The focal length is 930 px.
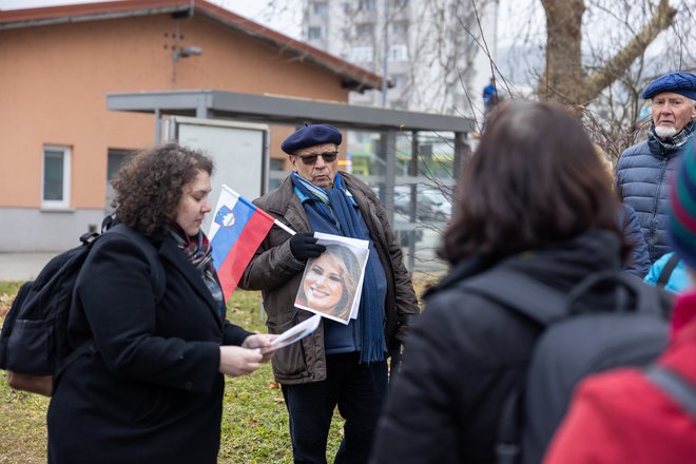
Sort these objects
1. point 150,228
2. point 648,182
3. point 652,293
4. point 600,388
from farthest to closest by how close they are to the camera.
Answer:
1. point 648,182
2. point 150,228
3. point 652,293
4. point 600,388

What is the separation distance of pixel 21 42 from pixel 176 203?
57.7 feet

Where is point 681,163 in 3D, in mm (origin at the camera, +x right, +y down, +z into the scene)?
(560, -114, 1557)

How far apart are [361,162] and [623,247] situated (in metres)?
18.6

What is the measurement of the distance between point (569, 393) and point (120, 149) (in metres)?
20.7

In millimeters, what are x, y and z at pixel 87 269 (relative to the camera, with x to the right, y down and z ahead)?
(-863, 124, 3068)

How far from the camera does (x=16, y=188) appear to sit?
19.6 m

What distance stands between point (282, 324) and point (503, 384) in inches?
113

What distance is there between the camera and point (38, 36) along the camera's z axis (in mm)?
19484

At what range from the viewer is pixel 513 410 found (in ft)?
5.63

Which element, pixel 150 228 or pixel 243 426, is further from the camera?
pixel 243 426

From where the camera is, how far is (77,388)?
3.16 metres

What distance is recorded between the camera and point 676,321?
156cm

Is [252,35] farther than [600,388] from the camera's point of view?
Yes

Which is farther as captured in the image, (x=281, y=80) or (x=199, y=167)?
(x=281, y=80)

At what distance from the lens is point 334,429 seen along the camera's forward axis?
6.84m

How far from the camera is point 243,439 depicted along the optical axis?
648 centimetres

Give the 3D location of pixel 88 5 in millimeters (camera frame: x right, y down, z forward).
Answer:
(-5472, -4762, 19531)

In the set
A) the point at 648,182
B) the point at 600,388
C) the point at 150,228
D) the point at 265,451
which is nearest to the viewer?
the point at 600,388

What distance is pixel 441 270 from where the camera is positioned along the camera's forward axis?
8094 mm

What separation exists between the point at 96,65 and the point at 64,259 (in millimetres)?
18215

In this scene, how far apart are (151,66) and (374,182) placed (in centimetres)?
866

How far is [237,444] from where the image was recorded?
6363 millimetres
